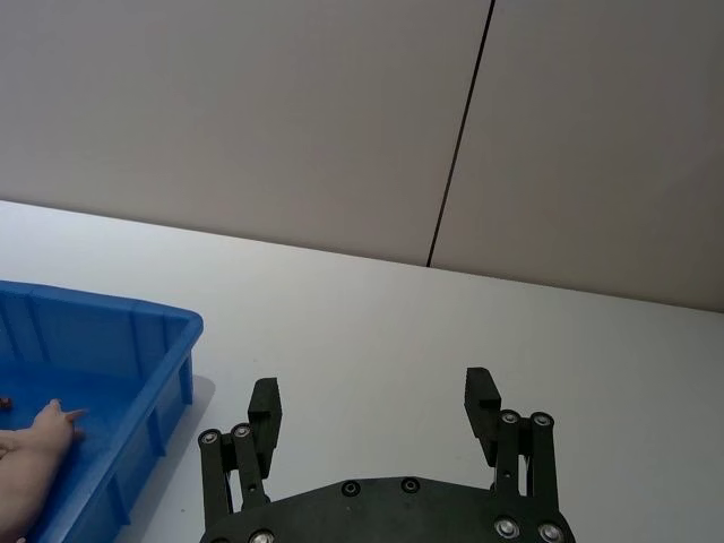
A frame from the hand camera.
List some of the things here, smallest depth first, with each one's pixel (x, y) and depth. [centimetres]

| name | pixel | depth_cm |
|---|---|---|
| pink toy pig | [31, 458] | 25.3 |
| blue plastic bin | [127, 362] | 33.9 |

